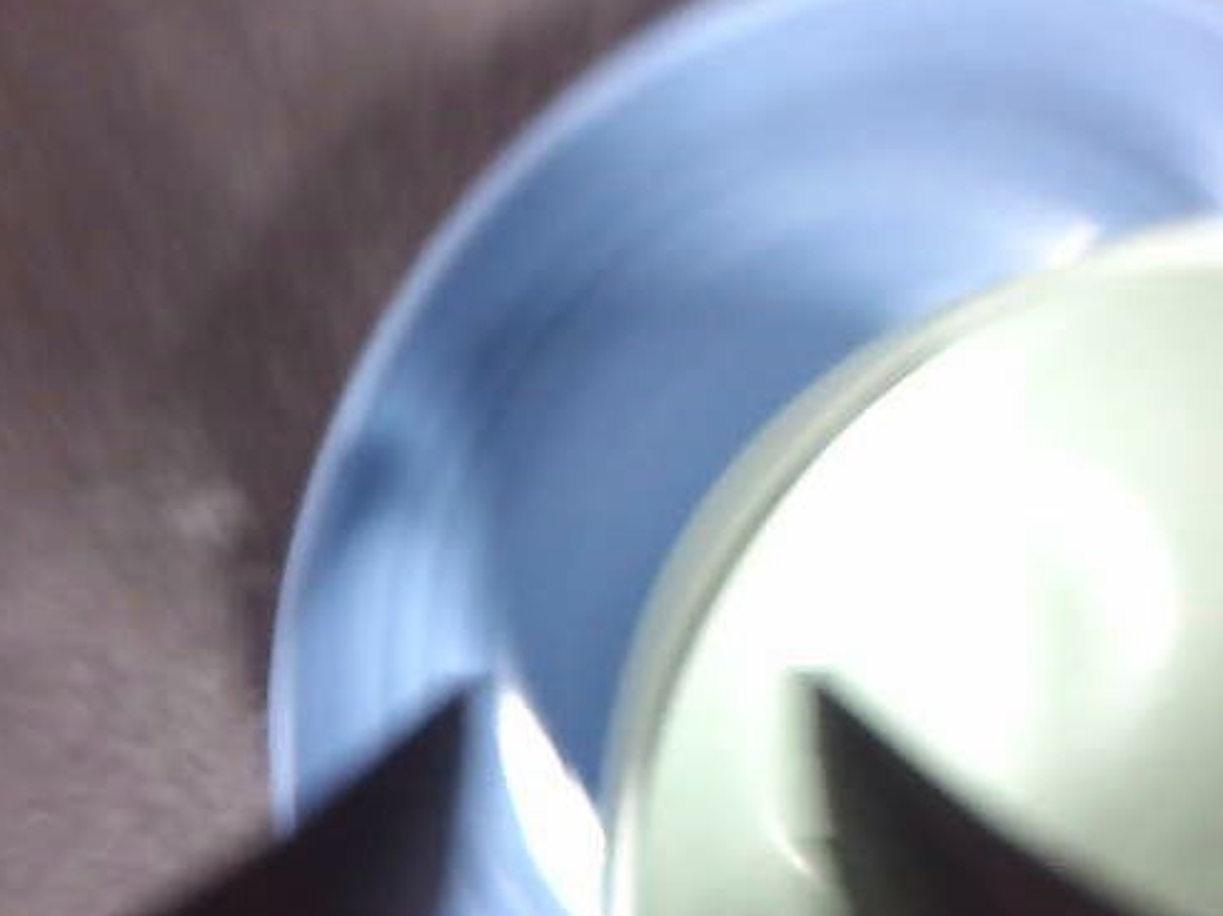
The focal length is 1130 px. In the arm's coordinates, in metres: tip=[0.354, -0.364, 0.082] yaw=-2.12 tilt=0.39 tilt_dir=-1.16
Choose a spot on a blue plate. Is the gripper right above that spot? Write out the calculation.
Blue plate: pixel (907, 116)
Spot straight below the gripper: (583, 619)
Offset right in the image ≈ 0.047 m
Offset up in the image ≈ 0.073 m
Image right, in the arm's axes = (cos(yaw), sin(yaw)) = (cos(-2.12), sin(-2.12)) = (-0.522, -0.853)
Image up, in the arm's axes = (-sin(yaw), cos(yaw)) = (0.853, -0.522)
Move = offset right × image right + offset up × image up = 0.047 × (-0.522, -0.853) + 0.073 × (0.853, -0.522) = (0.038, -0.078) m
Goal = tip + move = (0.354, -0.364) + (0.038, -0.078) = (0.392, -0.442) m
Distance to move = √(0.038² + (-0.078)²) = 0.087 m
Lined up (within 0.02 m)? 0.087 ≥ 0.02, so no
